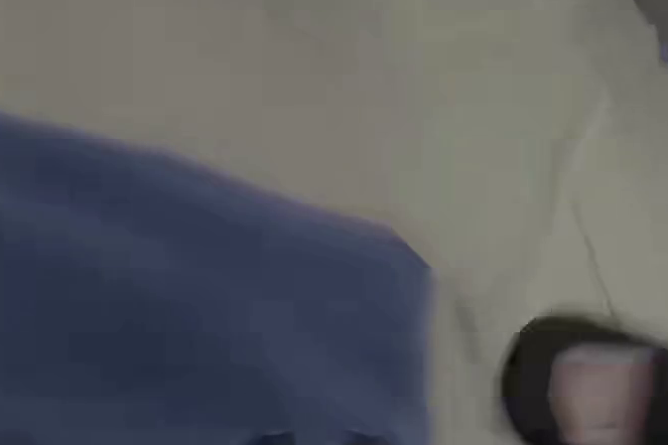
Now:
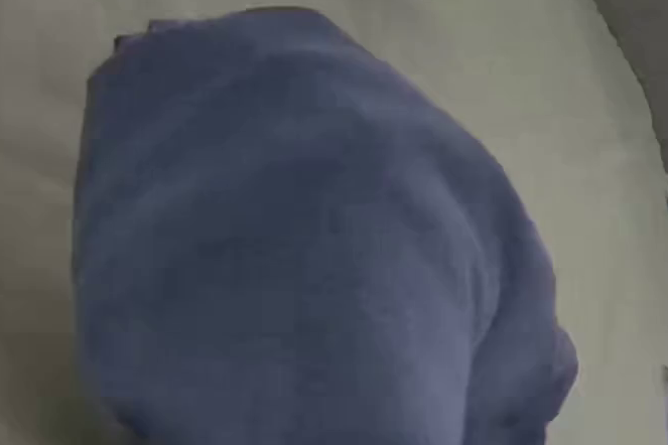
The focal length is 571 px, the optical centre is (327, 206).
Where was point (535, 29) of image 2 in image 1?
out of view
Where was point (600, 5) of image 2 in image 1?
out of view
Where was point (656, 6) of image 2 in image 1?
out of view
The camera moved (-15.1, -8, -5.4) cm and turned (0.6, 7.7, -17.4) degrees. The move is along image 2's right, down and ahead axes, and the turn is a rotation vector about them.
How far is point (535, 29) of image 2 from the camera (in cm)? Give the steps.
Same point in image 1: out of view, so can't triangulate
Estimated depth: about 54.7 cm
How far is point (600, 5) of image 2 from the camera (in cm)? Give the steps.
Same point in image 1: out of view, so can't triangulate
Estimated depth: about 120.6 cm
